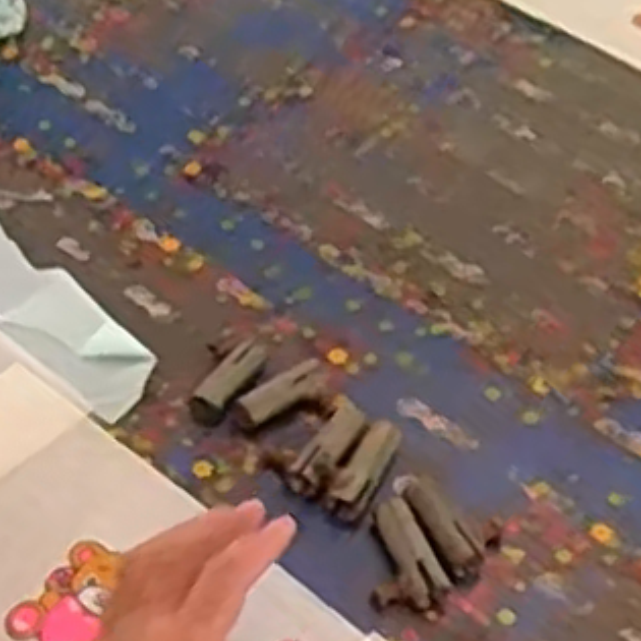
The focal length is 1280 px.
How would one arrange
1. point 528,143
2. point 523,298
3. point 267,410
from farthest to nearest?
point 528,143
point 523,298
point 267,410

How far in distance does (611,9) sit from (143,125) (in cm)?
41.0

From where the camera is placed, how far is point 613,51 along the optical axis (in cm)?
110.4

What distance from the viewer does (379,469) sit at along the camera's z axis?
77.2 centimetres

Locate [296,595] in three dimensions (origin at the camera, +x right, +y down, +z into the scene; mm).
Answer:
(-13, 152, 702)

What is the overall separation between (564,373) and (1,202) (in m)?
0.404

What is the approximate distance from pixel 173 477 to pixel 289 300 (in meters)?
0.166

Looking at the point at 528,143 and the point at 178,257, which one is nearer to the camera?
the point at 178,257

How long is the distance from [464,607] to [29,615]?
24.5cm

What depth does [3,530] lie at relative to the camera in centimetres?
72.0

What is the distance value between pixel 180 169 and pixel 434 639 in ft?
1.372

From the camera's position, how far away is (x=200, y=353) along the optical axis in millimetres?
836

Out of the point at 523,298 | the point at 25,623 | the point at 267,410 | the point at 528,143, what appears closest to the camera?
the point at 25,623

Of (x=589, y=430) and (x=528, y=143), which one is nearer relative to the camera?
(x=589, y=430)

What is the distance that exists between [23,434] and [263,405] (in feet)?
0.491

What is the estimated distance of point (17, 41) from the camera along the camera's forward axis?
104.4cm

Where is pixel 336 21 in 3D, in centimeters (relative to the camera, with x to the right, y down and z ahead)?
(1.0, -24.1, 109.7)

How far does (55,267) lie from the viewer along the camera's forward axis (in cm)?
87.7

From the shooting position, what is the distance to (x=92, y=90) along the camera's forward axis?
3.332 feet

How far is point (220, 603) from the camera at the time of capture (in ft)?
1.882

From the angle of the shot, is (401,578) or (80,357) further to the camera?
(80,357)

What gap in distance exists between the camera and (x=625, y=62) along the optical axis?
1100 mm

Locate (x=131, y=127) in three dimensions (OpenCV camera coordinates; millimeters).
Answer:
(-144, -145, 988)
